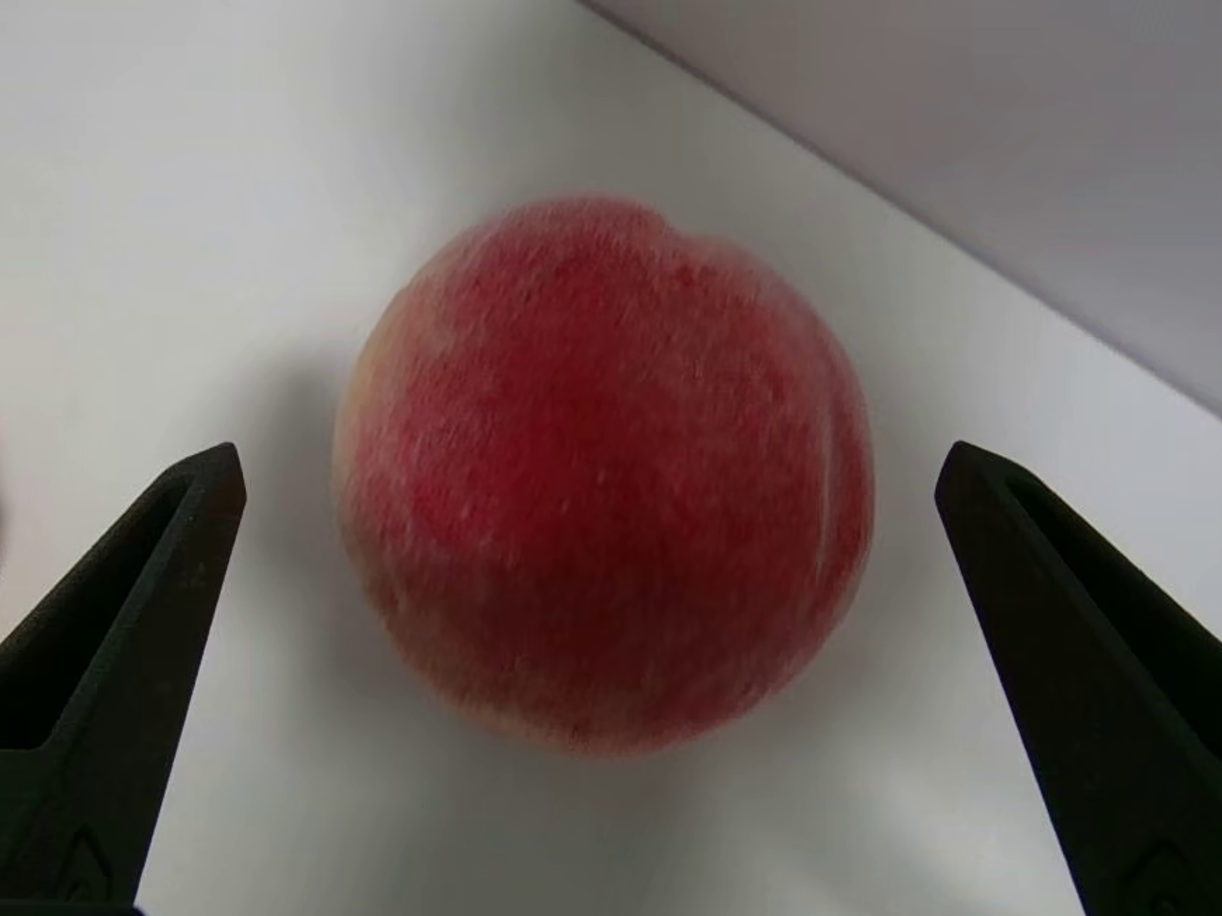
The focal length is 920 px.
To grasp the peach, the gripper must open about 0.067 m.
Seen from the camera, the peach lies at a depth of 0.094 m.
